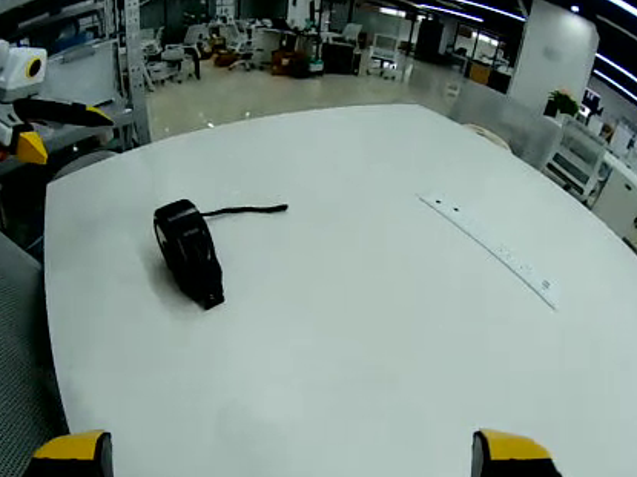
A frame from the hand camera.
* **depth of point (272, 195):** 19.1 inches
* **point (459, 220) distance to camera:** 20.1 inches
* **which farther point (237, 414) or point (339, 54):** Point (339, 54)
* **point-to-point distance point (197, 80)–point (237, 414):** 189.2 inches
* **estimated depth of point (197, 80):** 159.0 inches
